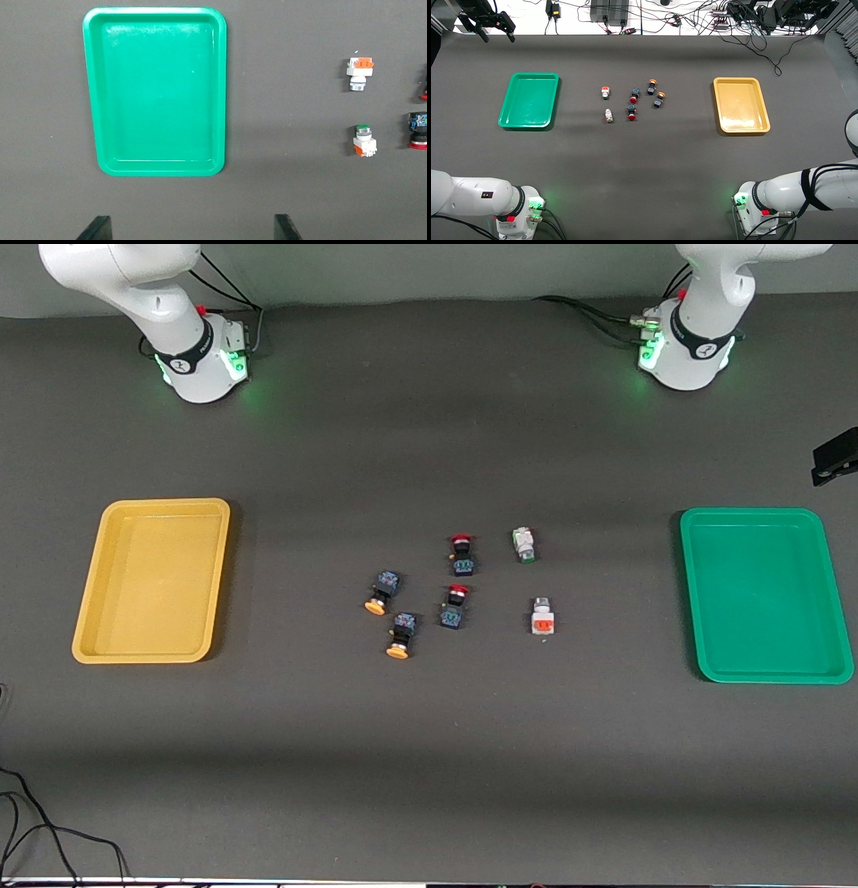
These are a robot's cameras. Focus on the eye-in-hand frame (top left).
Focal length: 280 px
What distance along the pointing axis separates the jaws from the green tray at (155,90)? Answer: 16.1 in
How far sideways must you move the gripper to be aligned with the green tray at (155,90)? Answer: left 4.1 in
How much up-down offset separates the green tray at (155,90) from the TCP's approach line in the tool frame? Answer: up 4.1 in
